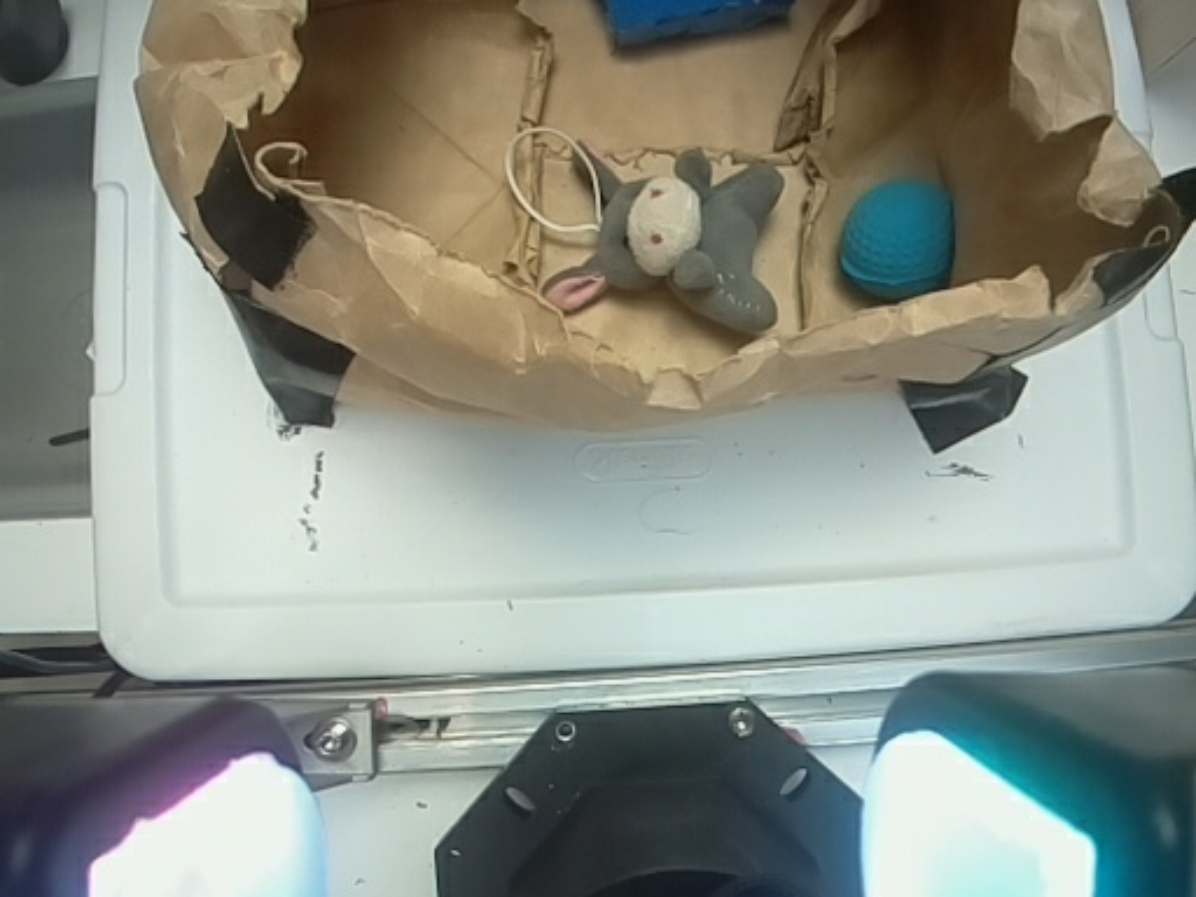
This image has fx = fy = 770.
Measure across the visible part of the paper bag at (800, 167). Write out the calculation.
Real span ≈ 22.8 cm
Endpoints: (160, 167), (1152, 167)
Span in the image = 1152 - 160 = 992 px
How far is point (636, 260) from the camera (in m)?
0.257
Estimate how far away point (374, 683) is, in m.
0.279
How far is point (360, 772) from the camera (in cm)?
27.3
